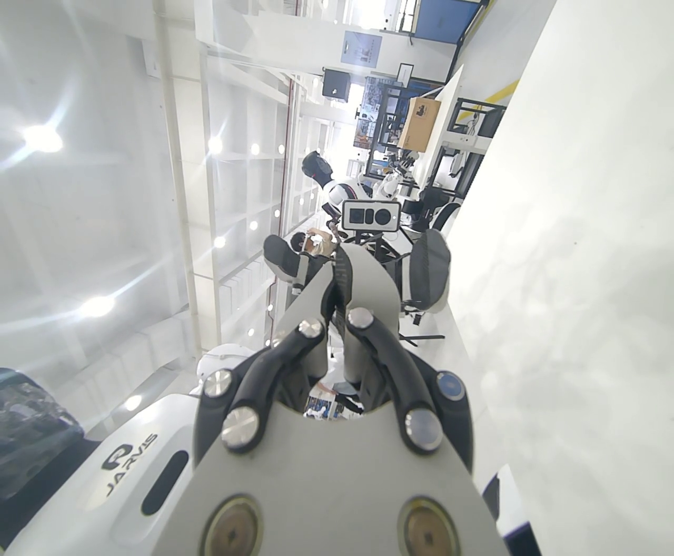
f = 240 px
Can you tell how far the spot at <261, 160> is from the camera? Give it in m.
4.34 m.
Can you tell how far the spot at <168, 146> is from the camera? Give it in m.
3.05 m.
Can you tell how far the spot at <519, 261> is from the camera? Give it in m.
0.28 m.
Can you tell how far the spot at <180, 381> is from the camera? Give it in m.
3.88 m.
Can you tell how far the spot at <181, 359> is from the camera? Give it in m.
3.99 m.
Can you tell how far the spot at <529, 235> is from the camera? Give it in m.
0.27 m.
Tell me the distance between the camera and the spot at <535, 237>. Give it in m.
0.26 m.
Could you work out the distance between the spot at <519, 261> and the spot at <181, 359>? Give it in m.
5.14 m.
